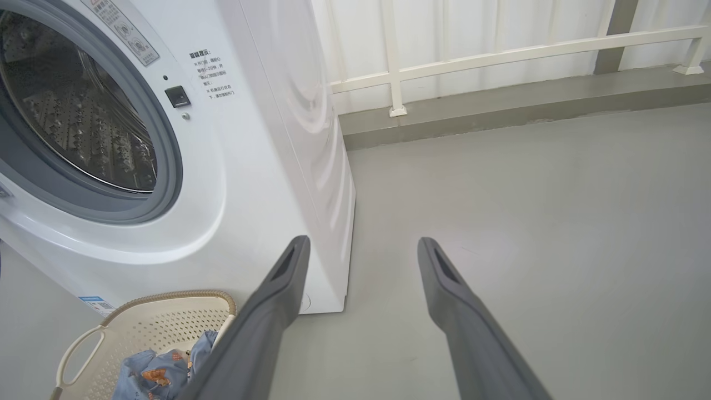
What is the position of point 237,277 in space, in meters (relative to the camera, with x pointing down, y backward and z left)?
(0.133, -0.472, 0.206)

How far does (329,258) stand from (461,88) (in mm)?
1066

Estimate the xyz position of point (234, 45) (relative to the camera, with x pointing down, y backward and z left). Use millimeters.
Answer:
(-150, -257, 117)

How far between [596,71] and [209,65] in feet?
4.785

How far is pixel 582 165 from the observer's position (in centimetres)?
76.2

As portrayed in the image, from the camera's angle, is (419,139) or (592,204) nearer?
(592,204)

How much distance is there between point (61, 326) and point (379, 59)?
51.03 inches

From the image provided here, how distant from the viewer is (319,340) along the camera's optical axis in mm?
516

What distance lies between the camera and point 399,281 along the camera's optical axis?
58.4 cm

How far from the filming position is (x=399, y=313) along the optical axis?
52.8 cm

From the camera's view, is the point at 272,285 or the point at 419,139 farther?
the point at 419,139

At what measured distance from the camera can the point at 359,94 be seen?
116.7 cm

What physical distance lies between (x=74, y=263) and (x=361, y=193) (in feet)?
2.238

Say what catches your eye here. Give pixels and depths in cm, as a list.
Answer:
- white railing (499, 56): 101.2 cm

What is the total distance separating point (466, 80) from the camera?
1177 mm

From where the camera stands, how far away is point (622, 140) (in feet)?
2.673

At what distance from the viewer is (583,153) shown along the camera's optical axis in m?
0.807

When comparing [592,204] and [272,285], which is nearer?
[272,285]
